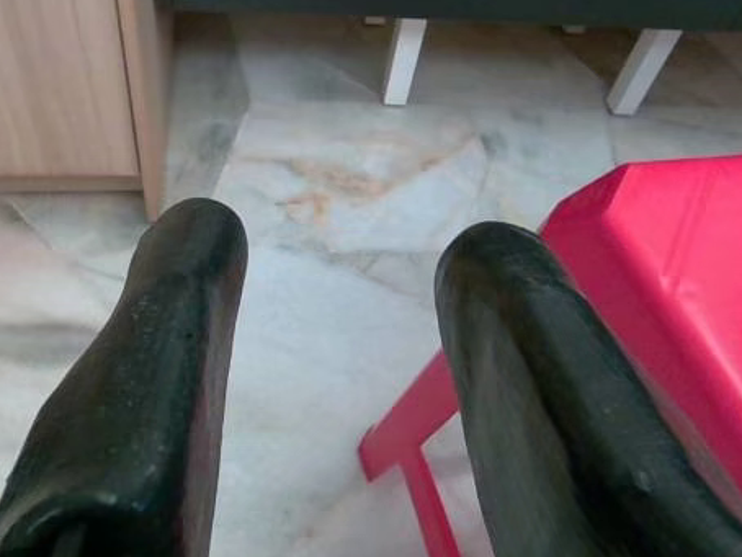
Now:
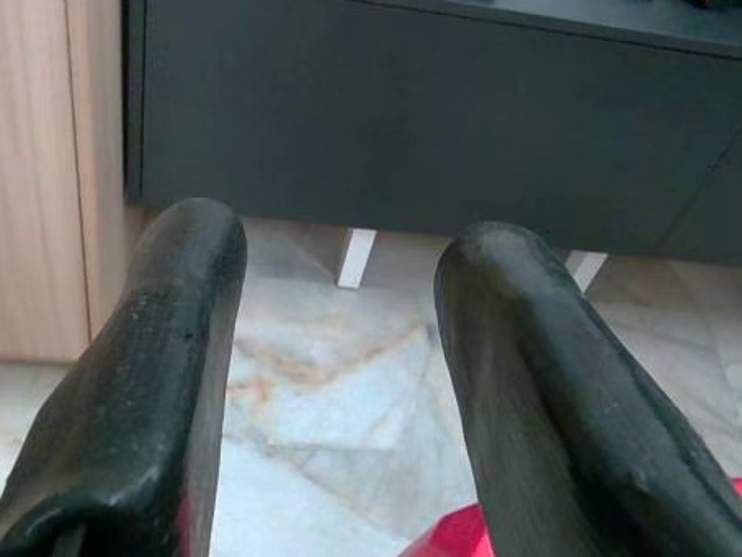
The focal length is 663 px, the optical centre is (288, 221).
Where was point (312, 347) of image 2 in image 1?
[365, 162]
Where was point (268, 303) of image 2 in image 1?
[314, 123]
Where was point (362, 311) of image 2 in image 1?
[412, 126]
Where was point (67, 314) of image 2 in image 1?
[111, 119]
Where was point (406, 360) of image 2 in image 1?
[463, 169]
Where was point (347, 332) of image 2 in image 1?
[398, 147]
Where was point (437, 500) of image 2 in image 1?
hidden
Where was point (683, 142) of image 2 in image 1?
out of view
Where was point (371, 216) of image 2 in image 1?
[421, 3]
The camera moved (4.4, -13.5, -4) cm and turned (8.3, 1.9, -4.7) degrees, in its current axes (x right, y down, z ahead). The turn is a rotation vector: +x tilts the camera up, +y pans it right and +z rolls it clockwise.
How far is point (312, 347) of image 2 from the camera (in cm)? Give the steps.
Match in image 1: (365, 162)
Lens distortion: small
Without the rotation = (365, 162) rotated by (-8.3, -1.9, 4.7) degrees = (343, 264)
Disparity in y = 264 - 347 = -83 px
Pixels from centre = 264 - 221 = 43 px
Depth = (focal length × move down - pixels from centre × move ahead) / disparity = (663 × (-13.5) - 43 × (-4)) / (-83) = (-8950.5 - (-172)) / (-83) = -8778.5 / (-83) = 105.8 cm
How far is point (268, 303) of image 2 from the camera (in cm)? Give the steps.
Match in image 1: (314, 123)
Lens distortion: small
Without the rotation = (314, 123) rotated by (-8.3, -1.9, 4.7) degrees = (296, 221)
Disparity in y = 221 - 303 = -82 px
Pixels from centre = 221 - 221 = 0 px
Depth = (focal length × move down - pixels from centre × move ahead) / disparity = (663 × (-13.5) - 0 × (-4)) / (-82) = (-8950.5 - 0) / (-82) = -8950.5 / (-82) = 109.2 cm
